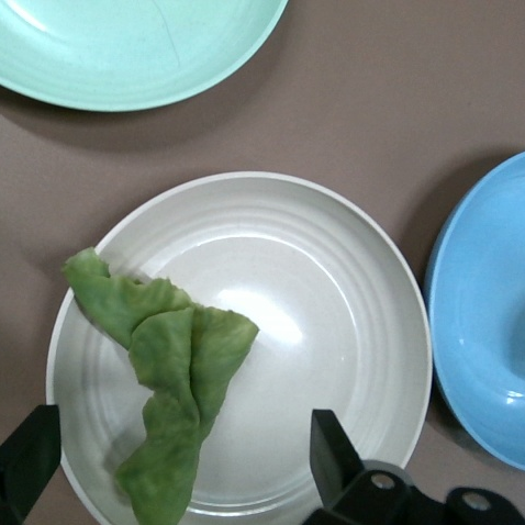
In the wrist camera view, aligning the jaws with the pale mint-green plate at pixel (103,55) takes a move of 43 millimeters left and 162 millimeters up.
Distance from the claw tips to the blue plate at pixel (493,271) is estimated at 218 millimeters.
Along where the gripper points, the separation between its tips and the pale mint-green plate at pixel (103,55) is 56 millimeters.
